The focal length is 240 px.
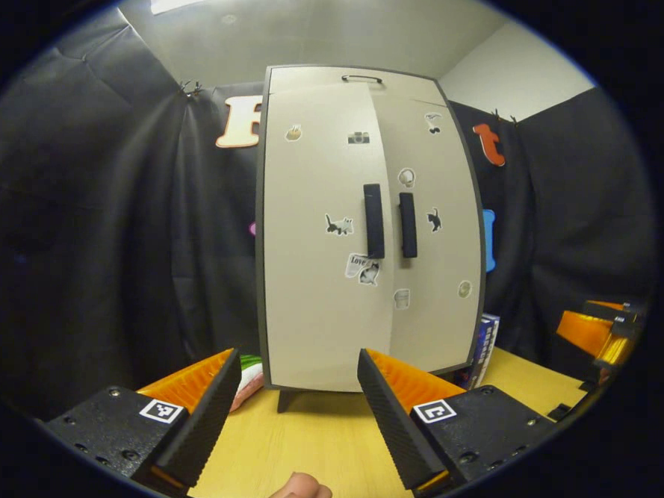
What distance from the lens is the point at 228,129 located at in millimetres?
781

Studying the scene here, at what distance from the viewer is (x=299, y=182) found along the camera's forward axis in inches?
18.70

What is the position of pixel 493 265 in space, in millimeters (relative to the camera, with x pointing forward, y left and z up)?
(910, -744, -84)

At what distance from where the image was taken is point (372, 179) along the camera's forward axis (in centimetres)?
46.9

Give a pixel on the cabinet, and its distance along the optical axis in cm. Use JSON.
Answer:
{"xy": [368, 223], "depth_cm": 44.5}

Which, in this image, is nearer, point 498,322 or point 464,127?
point 498,322

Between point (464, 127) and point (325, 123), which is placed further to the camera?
point (464, 127)

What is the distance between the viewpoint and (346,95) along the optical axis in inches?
18.88

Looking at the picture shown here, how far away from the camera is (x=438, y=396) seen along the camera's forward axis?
0.268 ft

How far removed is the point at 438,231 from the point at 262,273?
0.40m

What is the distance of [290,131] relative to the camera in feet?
1.59

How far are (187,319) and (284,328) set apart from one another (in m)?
0.51

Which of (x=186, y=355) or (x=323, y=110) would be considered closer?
(x=323, y=110)

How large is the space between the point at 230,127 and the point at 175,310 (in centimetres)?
83.4

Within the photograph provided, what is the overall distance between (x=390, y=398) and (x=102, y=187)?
2.308 feet

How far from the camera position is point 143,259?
546 mm

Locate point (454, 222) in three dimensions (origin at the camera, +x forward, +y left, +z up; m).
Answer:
(0.510, -0.292, 0.068)

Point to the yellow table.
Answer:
(301, 439)

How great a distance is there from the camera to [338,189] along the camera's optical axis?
47.5cm
